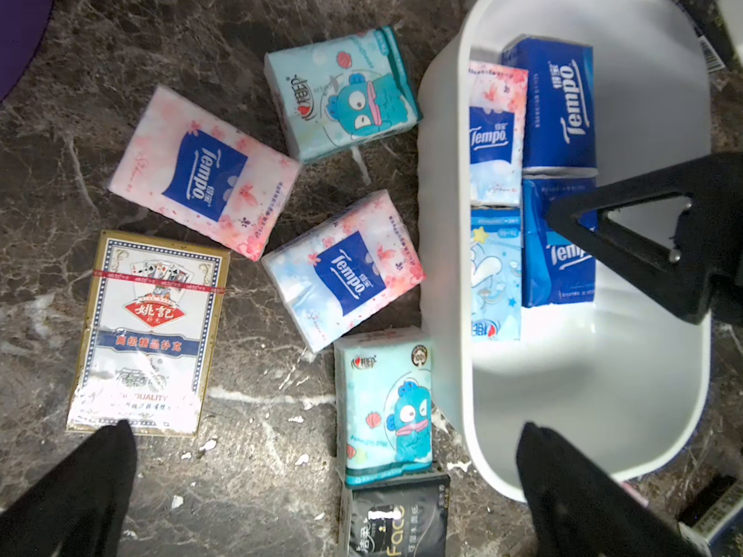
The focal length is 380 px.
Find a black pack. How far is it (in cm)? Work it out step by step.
Location: (393, 525)
Edge pixels: (345, 533), (448, 515)
Apparent span = √((448 - 345)² + (533 - 515)²) = 105 px
Physical span ≈ 6.2 cm
Distance from the camera = focal length × physical span / apparent span = 380 × 6.2 / 105 = 22.4 cm
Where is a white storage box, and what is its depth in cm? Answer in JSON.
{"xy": [622, 400], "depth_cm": 23.9}
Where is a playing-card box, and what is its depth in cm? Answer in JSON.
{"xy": [149, 332], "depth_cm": 18.0}
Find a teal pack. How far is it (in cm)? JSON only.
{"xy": [385, 406], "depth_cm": 20.1}
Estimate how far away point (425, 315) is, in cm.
22.3
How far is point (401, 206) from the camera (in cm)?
23.5
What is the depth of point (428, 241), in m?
0.213
